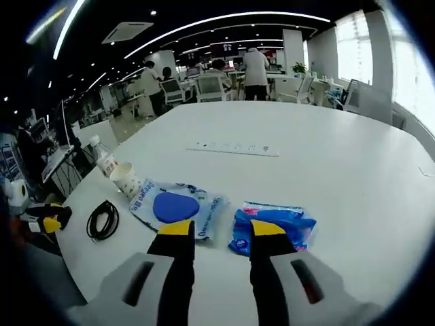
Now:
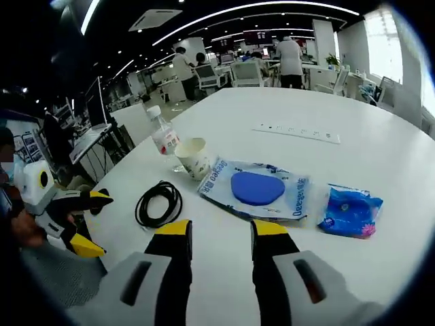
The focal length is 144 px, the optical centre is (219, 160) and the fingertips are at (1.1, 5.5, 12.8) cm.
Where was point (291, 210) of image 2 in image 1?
[198, 230]
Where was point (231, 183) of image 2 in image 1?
[154, 203]
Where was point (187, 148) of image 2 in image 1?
[119, 172]
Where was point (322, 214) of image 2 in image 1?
[230, 235]
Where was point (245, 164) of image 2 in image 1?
[168, 184]
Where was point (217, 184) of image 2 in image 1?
[144, 203]
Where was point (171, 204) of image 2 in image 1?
[110, 220]
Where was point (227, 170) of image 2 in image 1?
[153, 190]
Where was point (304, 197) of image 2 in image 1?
[211, 218]
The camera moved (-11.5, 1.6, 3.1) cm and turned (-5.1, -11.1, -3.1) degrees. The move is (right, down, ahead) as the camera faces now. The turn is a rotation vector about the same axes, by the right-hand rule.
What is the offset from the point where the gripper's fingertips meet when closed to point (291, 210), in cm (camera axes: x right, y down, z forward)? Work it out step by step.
Same point in image 1: (198, 230)
Lens distortion: too large to triangulate
Depth ≈ 20.6 cm
Right of the camera ≈ 11.9 cm
Down from the camera ≈ 8.3 cm
Offset = (right, down, depth) − fingertips = (11.9, 8.3, 20.6) − (1.1, 5.5, 12.8) = (10.8, 2.8, 7.8) cm
Between the fingers? no
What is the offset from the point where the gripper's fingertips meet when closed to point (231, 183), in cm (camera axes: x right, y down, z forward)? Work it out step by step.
Same point in image 1: (154, 203)
Lens distortion: too large to triangulate
Depth ≈ 28.5 cm
Right of the camera = (x − centre x) × depth / focal length = (231 − 219) × 28.5 / 144 = 2.4 cm
Down from the camera = (y − centre y) × depth / focal length = (183 − 160) × 28.5 / 144 = 4.6 cm
Offset = (right, down, depth) − fingertips = (2.4, 4.6, 28.5) − (1.1, 5.5, 12.8) = (1.3, -0.9, 15.7) cm
Between the fingers? no
